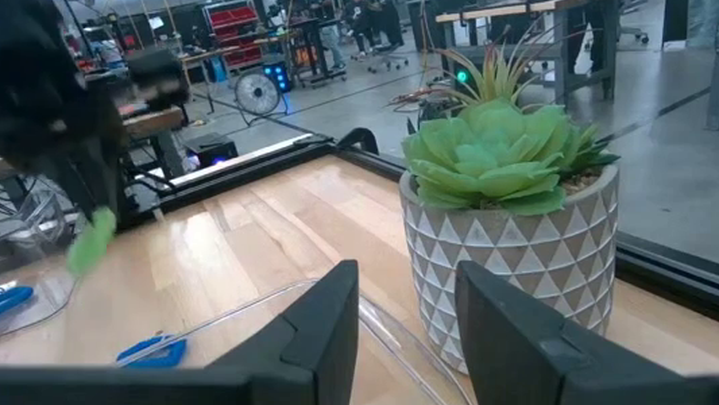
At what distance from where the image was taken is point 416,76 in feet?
12.96

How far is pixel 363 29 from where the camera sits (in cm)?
446.6

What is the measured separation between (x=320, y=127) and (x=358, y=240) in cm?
290.7

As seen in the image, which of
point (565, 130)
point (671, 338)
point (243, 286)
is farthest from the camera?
point (243, 286)

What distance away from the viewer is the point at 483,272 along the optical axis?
0.321 ft

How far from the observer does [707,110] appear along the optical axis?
2862 millimetres

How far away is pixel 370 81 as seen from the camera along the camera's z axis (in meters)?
4.19

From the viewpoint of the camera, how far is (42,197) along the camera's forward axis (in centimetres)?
56.5

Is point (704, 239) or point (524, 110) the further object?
point (704, 239)

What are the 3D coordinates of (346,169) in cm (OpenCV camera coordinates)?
(-2.2, -5.4, 73.3)

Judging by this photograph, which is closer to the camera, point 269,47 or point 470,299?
point 470,299

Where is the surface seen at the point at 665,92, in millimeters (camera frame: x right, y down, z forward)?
(2332, -837, 3327)

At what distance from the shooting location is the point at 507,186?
212mm

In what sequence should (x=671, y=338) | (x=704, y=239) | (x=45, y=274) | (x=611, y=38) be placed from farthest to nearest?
1. (x=611, y=38)
2. (x=704, y=239)
3. (x=45, y=274)
4. (x=671, y=338)

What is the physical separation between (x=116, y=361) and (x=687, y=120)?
3396mm

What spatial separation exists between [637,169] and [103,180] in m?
2.62

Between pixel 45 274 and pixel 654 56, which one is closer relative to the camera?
pixel 45 274

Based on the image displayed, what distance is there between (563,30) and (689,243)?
194.4 cm

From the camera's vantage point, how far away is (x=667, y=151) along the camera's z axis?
8.018 feet

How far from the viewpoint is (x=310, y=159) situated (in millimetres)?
825

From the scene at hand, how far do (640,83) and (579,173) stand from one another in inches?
166.94

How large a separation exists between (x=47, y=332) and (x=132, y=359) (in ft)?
0.49

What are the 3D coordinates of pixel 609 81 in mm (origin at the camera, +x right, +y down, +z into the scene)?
(2067, -999, 3636)
